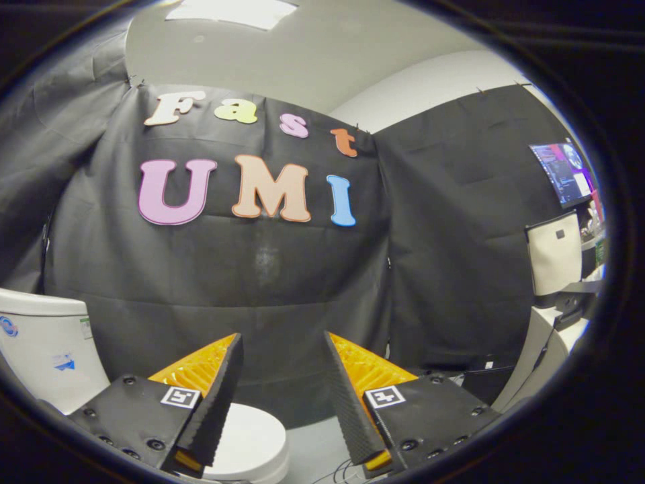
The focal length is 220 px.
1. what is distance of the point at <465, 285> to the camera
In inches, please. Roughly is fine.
38
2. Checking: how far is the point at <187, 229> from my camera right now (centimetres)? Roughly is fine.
68
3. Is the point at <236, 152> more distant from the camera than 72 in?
no
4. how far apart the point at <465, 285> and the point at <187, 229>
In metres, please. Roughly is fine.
1.30
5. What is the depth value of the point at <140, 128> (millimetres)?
622
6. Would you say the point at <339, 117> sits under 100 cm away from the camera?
no
